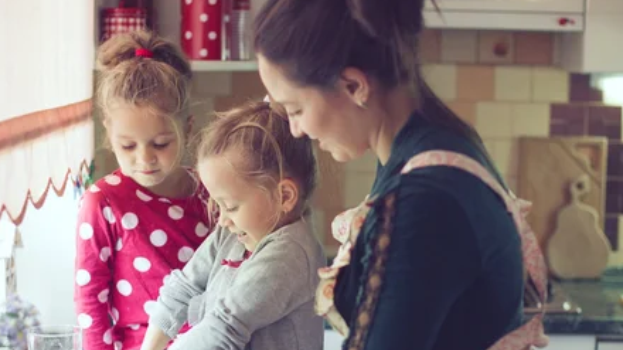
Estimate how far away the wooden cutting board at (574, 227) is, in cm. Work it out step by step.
Opposite edges: (571, 180), (598, 278)
Actual size: about 31.1 cm
Apparent size = sqrt((598 - 571)^2 + (278 - 180)^2) = 102 px
Focal length: about 1060 px
Distance from the camera = focal length * actual size / apparent size = 1060 * 31.1 / 102 = 323.2 cm
